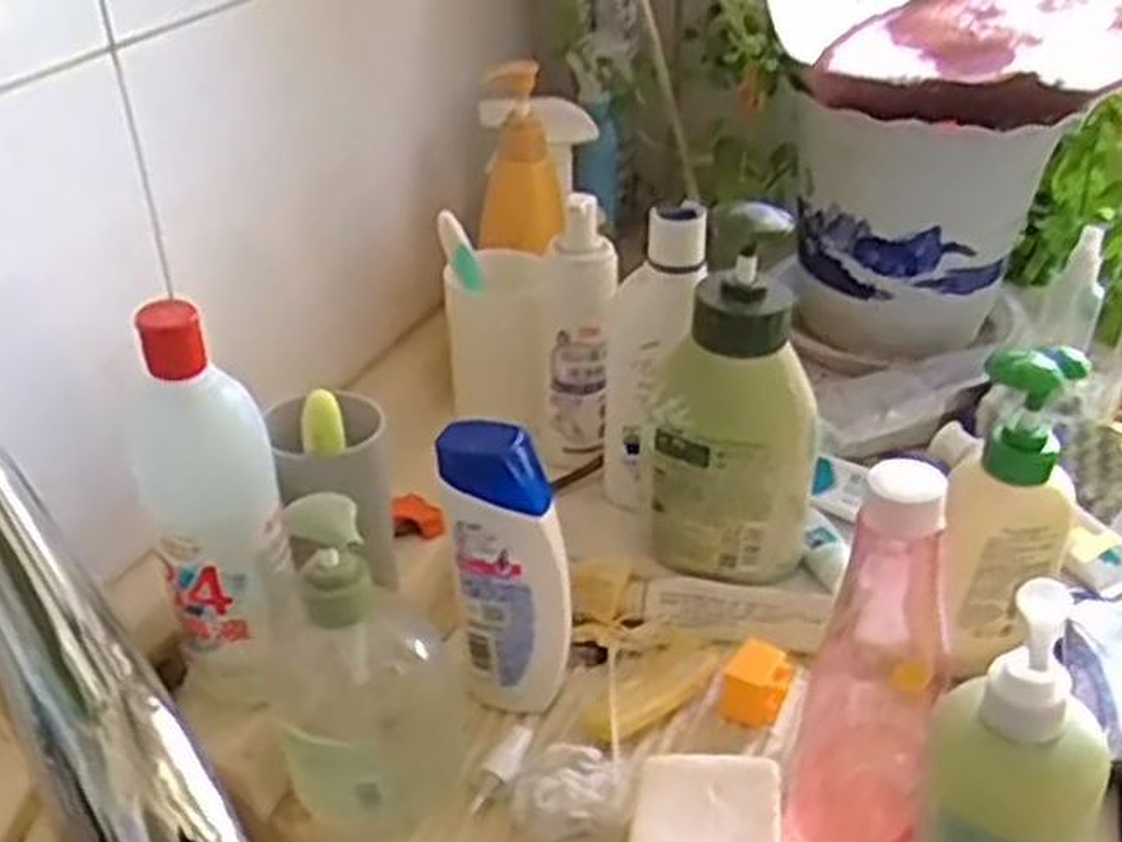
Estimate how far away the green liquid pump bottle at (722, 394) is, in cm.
62.8
